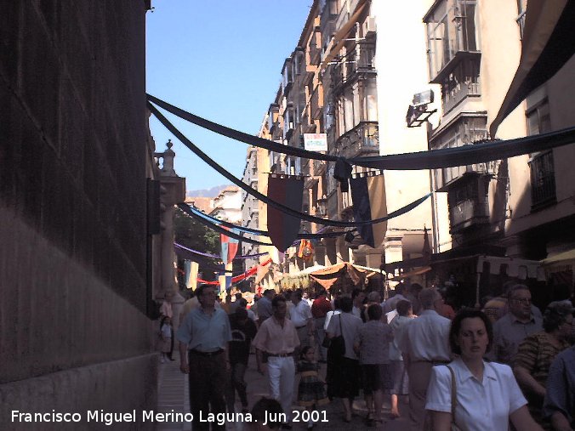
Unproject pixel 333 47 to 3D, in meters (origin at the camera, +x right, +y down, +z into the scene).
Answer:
(2.09, -7.74, 37.31)

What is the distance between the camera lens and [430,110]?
26734mm

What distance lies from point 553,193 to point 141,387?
1217 centimetres

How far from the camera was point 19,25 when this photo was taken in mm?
2936

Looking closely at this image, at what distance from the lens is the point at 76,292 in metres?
4.11

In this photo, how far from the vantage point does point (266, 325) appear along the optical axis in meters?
10.2

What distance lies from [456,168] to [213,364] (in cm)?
1453

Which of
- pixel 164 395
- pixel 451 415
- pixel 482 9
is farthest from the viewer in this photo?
pixel 482 9

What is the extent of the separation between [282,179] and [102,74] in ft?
35.9

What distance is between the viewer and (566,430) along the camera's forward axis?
4551 mm

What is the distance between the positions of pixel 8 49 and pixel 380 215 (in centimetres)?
1663

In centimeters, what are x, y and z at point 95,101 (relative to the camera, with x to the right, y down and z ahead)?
(-119, -71, 504)

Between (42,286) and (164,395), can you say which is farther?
(164,395)

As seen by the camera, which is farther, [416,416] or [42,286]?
[416,416]

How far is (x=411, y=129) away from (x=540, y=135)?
2356cm

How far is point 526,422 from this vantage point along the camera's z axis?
3.96 metres

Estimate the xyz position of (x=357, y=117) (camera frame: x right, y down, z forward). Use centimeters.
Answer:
(287, -401, 3325)

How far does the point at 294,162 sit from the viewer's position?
54.8 meters

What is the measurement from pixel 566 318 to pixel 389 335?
5.63 meters

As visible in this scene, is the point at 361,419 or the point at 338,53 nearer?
the point at 361,419

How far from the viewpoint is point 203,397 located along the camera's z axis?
29.2 ft

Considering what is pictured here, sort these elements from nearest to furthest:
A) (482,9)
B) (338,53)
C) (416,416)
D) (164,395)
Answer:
(416,416) → (164,395) → (482,9) → (338,53)

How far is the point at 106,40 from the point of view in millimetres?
5684
